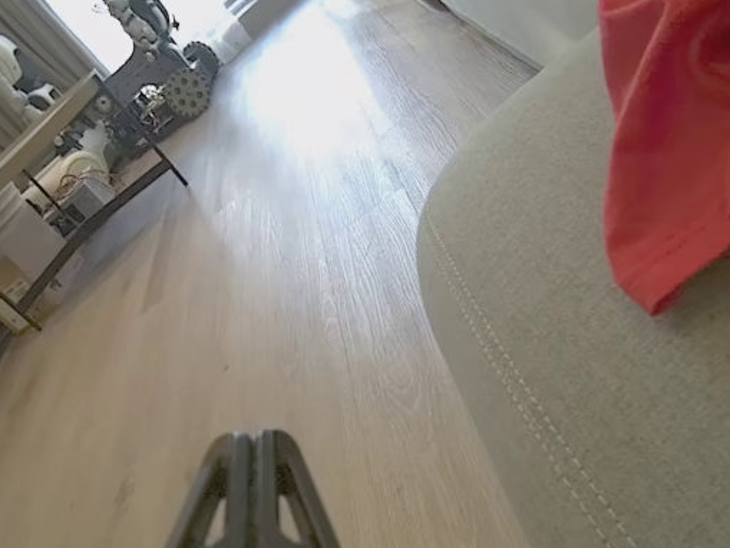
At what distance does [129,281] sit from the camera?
6.538 ft

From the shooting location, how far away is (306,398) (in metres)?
1.023

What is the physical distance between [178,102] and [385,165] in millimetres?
1999

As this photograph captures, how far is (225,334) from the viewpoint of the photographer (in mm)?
1343

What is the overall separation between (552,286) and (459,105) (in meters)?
1.174

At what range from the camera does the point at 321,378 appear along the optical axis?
3.414 feet

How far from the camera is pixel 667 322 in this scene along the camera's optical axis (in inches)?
10.26

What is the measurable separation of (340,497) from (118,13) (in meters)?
2.871

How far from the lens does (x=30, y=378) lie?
1956 mm

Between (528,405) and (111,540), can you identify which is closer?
(528,405)

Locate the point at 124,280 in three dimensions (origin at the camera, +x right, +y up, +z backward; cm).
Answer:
(-71.7, -1.8, -205.3)

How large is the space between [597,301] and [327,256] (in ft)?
3.426

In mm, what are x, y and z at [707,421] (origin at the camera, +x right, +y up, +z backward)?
(102, -45, -230)

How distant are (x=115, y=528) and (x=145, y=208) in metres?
1.651

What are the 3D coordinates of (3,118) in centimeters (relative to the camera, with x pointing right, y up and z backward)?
(-178.8, 78.1, -337.7)

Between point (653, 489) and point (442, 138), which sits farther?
point (442, 138)

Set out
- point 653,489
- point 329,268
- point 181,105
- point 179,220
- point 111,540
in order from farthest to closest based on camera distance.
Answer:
point 181,105
point 179,220
point 329,268
point 111,540
point 653,489

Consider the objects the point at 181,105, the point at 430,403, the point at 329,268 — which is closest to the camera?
the point at 430,403

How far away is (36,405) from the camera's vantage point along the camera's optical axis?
5.750 ft

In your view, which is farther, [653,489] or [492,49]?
[492,49]

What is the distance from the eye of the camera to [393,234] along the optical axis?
1.225 metres

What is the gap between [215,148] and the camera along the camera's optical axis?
2506 millimetres

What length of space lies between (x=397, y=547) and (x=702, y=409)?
1.805ft
